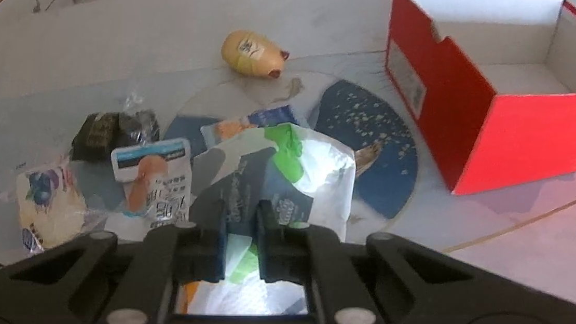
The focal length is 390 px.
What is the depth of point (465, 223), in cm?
27.2
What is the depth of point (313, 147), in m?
0.16
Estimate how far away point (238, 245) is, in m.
0.12
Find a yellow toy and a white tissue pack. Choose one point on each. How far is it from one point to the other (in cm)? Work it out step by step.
Yellow toy: at (251, 53), depth ≈ 41.7 cm
White tissue pack: at (292, 172), depth ≈ 15.5 cm
Offset in the image plane ≈ 9.2 cm
Depth offset = 41.7 - 15.5 = 26.2 cm
Distance = √(offset in the image plane² + depth offset²) = √(9.2² + 26.2²) = 27.8 cm
